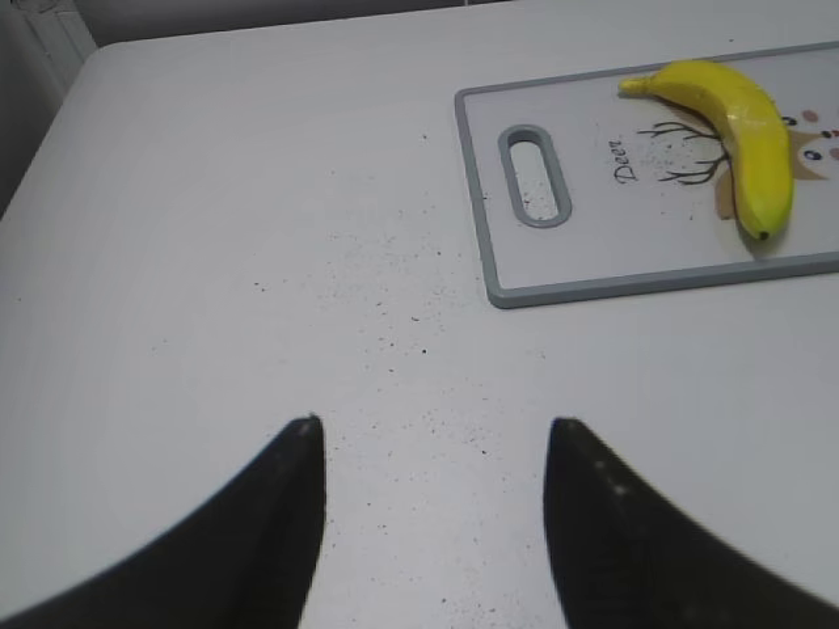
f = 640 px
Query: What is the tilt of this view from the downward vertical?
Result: Around 36 deg
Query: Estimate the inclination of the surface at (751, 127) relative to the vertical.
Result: Around 77 deg
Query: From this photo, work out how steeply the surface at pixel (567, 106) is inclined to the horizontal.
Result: Around 1 deg
